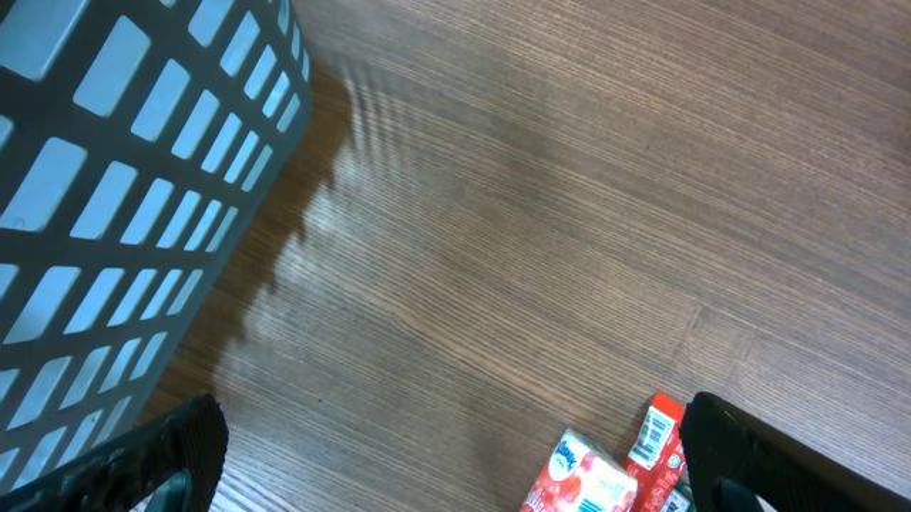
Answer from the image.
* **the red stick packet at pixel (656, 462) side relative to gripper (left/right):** right
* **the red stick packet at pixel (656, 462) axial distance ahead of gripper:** 11 centimeters
